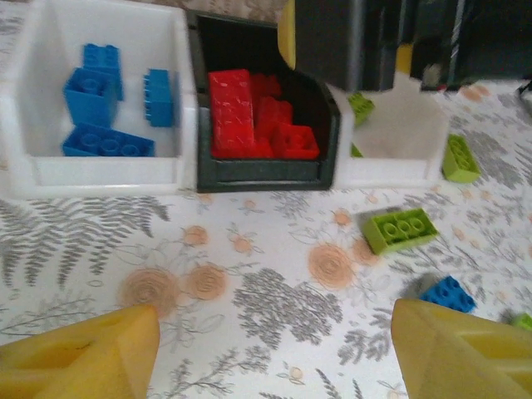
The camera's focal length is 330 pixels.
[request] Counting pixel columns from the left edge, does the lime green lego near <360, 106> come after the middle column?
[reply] yes
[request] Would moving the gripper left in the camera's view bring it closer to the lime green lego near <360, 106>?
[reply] no
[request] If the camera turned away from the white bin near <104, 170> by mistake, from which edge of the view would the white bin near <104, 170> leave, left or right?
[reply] left
